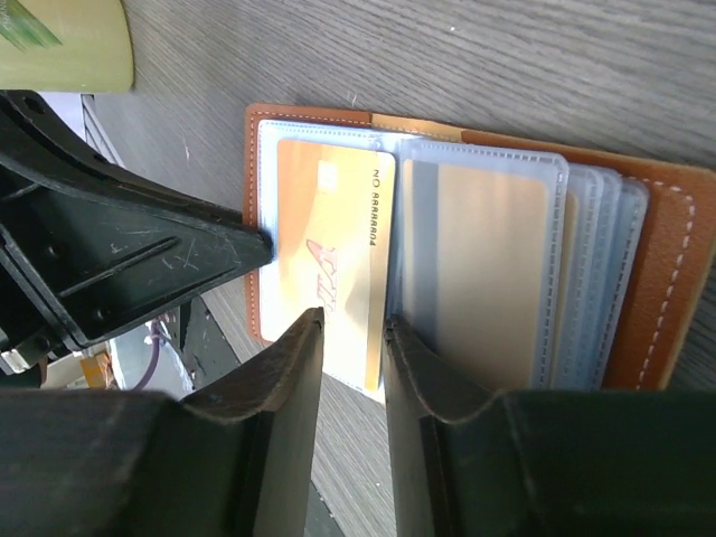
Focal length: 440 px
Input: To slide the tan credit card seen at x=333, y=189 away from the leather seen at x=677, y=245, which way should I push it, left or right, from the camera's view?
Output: Left.
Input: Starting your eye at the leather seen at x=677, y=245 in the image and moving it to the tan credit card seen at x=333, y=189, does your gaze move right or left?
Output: Left.
